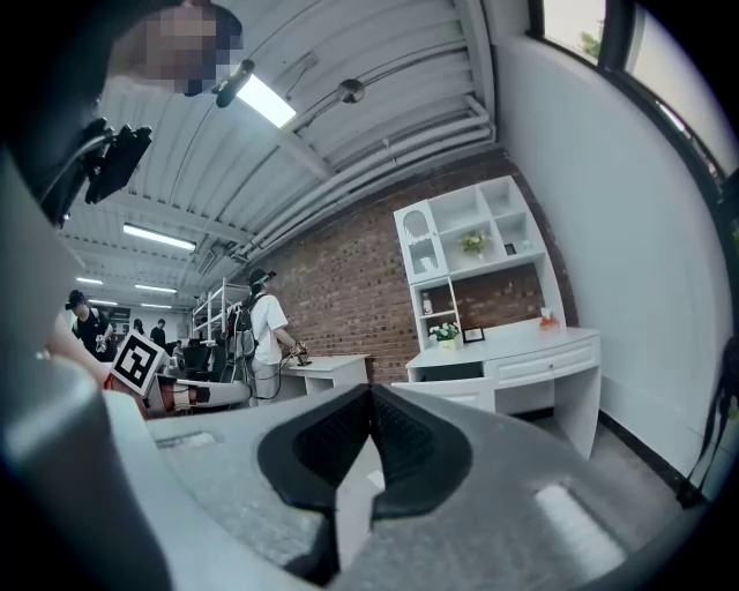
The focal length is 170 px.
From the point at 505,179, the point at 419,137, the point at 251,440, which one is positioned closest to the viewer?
the point at 251,440

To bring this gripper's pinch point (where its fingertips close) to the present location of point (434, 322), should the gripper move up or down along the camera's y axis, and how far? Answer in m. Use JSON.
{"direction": "down", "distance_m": 0.183}

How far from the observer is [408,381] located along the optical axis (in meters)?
1.50

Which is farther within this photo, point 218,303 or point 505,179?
point 218,303

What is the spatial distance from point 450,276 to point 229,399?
1298 mm

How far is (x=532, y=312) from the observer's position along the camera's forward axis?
1086mm

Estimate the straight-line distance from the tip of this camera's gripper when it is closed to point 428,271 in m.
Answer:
1.21

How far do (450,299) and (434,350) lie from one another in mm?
495

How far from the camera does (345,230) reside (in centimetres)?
204.1

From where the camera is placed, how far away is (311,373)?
128.4 cm

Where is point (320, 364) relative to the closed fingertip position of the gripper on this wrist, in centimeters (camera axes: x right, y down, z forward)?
(-42.6, 54.4, 131.4)

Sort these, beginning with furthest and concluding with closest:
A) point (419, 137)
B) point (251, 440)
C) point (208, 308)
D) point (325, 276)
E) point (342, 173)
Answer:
point (208, 308)
point (325, 276)
point (342, 173)
point (419, 137)
point (251, 440)

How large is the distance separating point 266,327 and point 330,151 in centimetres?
195.5

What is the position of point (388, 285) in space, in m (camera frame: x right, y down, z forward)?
(0.179, -0.096, 1.705)

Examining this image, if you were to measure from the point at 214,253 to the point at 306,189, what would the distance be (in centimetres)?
214.0

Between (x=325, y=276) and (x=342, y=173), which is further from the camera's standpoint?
(x=325, y=276)

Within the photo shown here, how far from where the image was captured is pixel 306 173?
184.0cm

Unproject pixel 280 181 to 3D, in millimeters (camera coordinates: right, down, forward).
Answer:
(-1157, -1458, 1851)

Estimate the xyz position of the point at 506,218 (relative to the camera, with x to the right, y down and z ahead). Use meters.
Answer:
(0.985, -0.557, 1.014)

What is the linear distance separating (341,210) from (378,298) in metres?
1.29

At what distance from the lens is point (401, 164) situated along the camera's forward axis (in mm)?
1496

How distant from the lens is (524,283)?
44.77 inches

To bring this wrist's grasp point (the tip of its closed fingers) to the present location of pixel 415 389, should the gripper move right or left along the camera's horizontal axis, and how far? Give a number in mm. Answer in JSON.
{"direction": "right", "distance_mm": 180}

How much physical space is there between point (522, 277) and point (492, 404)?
1176 mm

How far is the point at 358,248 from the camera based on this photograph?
75.64 inches

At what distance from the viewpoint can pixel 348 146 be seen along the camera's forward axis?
158.5cm
